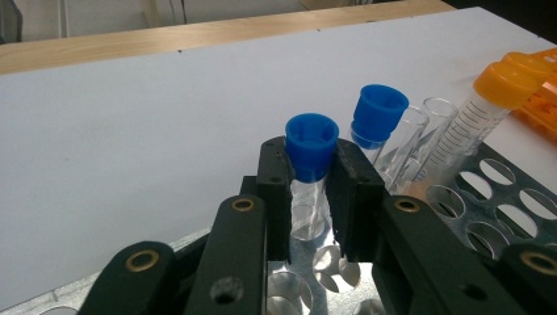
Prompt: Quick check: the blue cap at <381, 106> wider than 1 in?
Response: no

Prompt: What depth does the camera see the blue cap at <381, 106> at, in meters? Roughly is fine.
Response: 0.08 m

